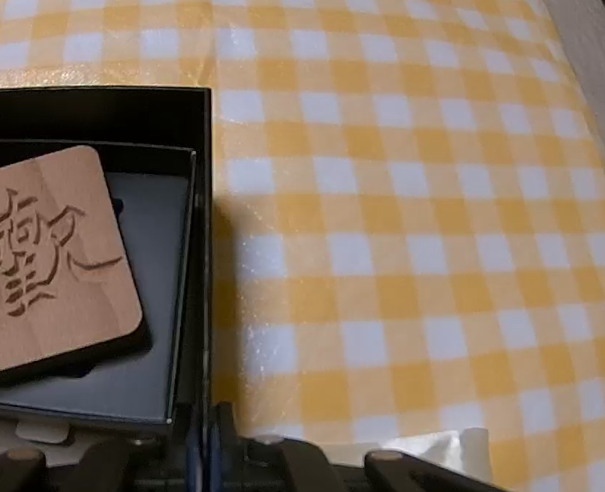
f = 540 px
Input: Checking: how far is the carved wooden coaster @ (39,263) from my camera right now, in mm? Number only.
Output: 160
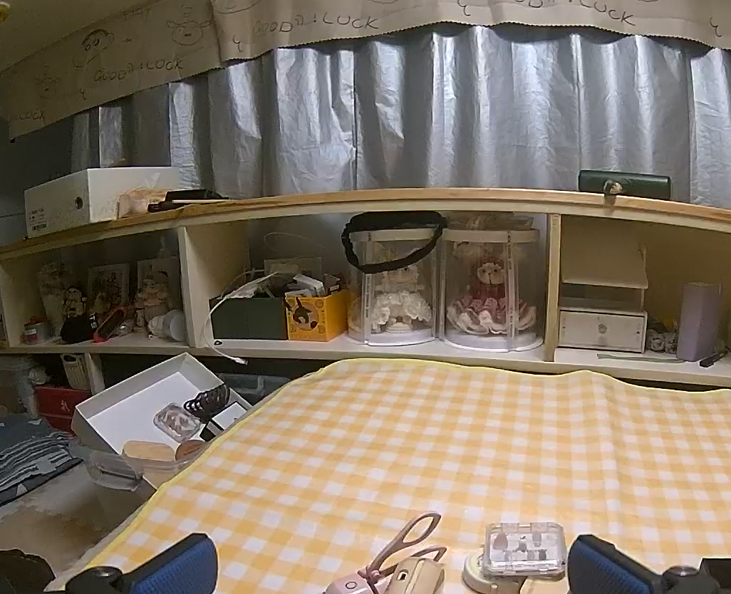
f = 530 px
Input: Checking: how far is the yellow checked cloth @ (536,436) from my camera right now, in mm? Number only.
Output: 646
